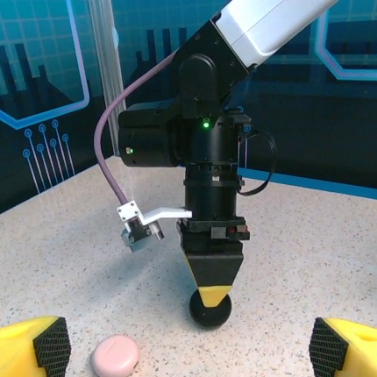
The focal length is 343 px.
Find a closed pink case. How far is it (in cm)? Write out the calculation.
Position in the image: (115, 357)
Endpoints: (100, 342), (131, 373)
Size in the image = √((131 − 100)² + (373 − 342)²) = 44 px
Physical size ≈ 4.6 cm
Distance = focal length × physical size / size in the image = 343 × 4.6 / 44 = 35.9 cm
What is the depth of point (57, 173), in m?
0.814
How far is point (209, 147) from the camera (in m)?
0.340
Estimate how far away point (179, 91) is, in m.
0.311
